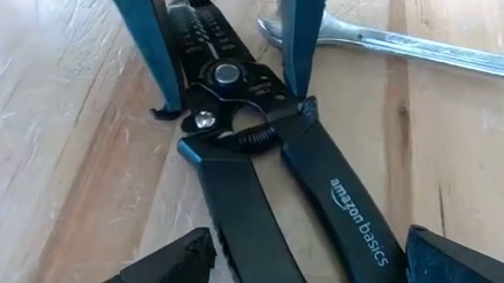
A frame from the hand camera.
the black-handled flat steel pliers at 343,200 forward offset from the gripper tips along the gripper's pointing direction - 0.8 centimetres
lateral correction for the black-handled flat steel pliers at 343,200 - 0.9 centimetres to the right
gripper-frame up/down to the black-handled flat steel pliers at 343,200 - 1.1 centimetres up
